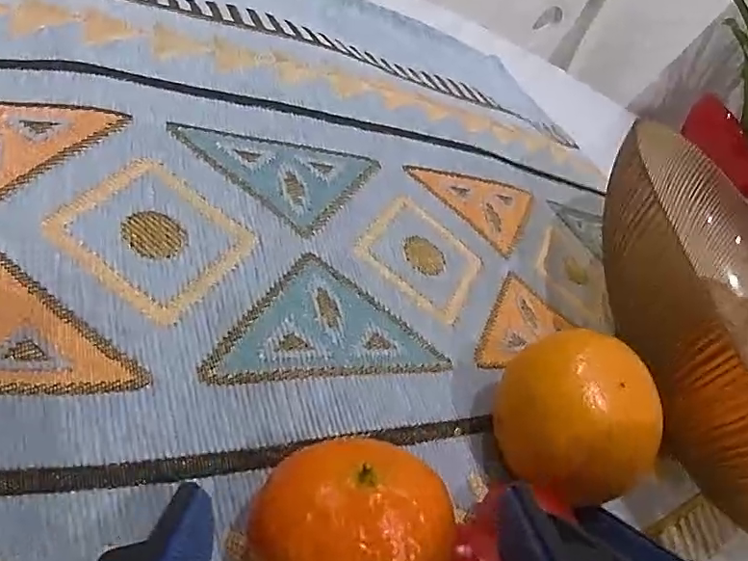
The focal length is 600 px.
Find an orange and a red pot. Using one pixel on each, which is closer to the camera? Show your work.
Orange: pixel (352, 521), depth ≈ 10.9 cm
Red pot: pixel (711, 126), depth ≈ 63.5 cm
Depths: 10.9 < 63.5
Answer: orange
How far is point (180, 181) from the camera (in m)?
0.169
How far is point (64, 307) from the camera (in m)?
0.130
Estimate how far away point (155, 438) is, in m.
0.128
